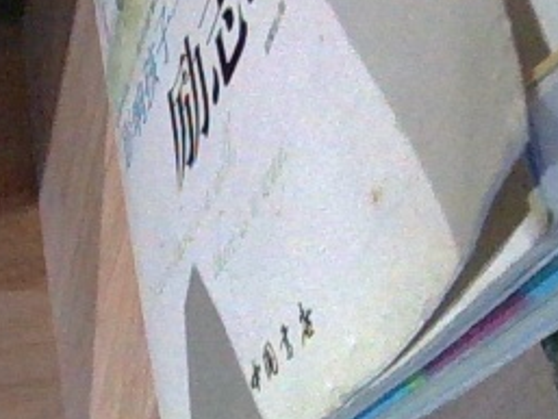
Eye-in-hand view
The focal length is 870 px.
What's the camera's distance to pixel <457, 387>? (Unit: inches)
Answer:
I'd say 4.4 inches.
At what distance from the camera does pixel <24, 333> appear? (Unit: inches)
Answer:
That's 13.7 inches.
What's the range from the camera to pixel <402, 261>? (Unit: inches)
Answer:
It's about 3.7 inches away.
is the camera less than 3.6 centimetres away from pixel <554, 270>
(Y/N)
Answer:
N.
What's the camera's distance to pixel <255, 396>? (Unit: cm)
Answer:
The depth is 13.4 centimetres.
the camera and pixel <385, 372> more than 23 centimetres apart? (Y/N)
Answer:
N.
